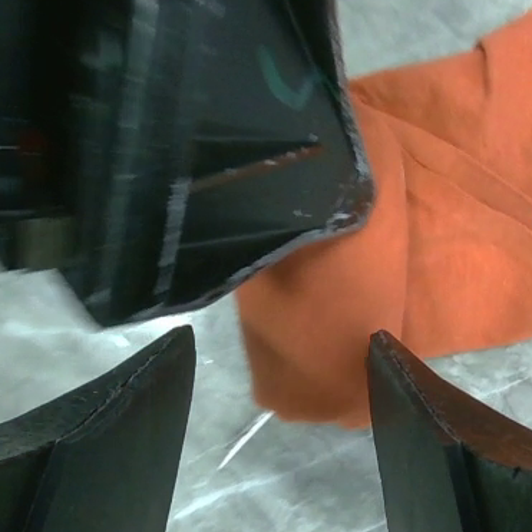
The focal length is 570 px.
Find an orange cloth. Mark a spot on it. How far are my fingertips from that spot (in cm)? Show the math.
Where the fingertips would meet: pixel (277, 344), depth: about 14.9 cm
Orange cloth: pixel (531, 155), depth: about 17.7 cm
Forward = object depth - fingertip depth = 17.7 - 14.9 = 2.8 cm
Right of the fingertips: about 7.9 cm
Down from the fingertips: about -5.6 cm
Total distance = sqrt(forward^2 + right^2 + down^2) = sqrt(2.8^2 + 7.9^2 + (-5.6)^2) = 10.1 cm
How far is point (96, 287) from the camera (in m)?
0.081
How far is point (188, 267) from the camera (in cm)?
9.7
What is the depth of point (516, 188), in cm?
17.5
